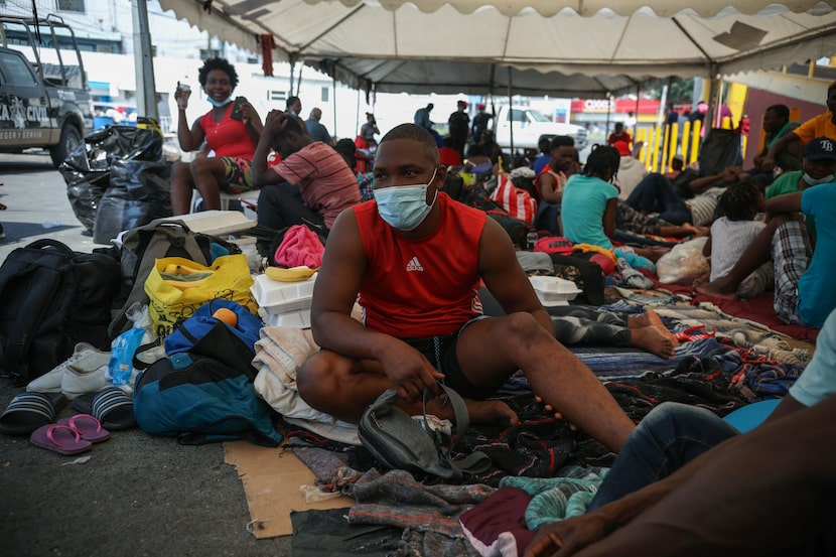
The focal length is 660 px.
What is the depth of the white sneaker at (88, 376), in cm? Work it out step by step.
Edge pixels: (85, 346), (85, 394)
Physical span across the line of sight ≈ 22.6 cm
Span in the image = 394 − 346 = 48 px
Depth = focal length × physical span / span in the image = 660 × 22.6 / 48 = 310.8 cm
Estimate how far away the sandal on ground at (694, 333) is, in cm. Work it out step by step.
Edge pixels: (675, 337), (713, 329)
Physical span across the line of sight ≈ 24.7 cm
Span in the image = √((713 − 675)² + (337 − 329)²) = 39 px
Depth = focal length × physical span / span in the image = 660 × 24.7 / 39 = 418.0 cm
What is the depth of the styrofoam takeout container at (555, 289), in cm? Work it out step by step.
Edge pixels: (533, 288), (581, 290)
Physical span across the line of sight ≈ 33.7 cm
Span in the image = √((581 − 533)² + (290 − 288)²) = 48 px
Depth = focal length × physical span / span in the image = 660 × 33.7 / 48 = 463.4 cm
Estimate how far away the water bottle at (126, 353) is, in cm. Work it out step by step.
Edge pixels: (134, 327), (115, 385)
Physical span across the line of sight ≈ 30.0 cm
Span in the image = √((134 − 115)² + (385 − 327)²) = 61 px
Depth = focal length × physical span / span in the image = 660 × 30.0 / 61 = 324.6 cm
